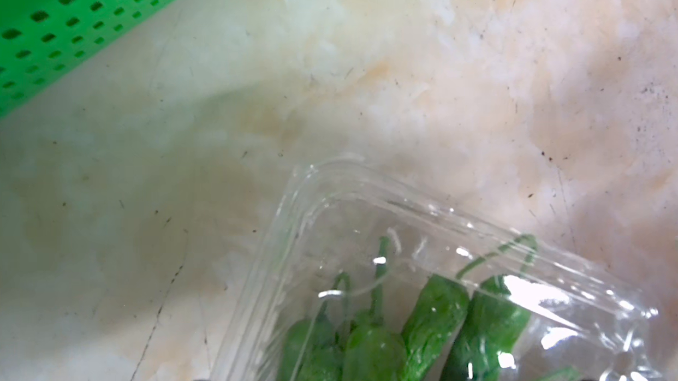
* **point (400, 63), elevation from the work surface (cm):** 0
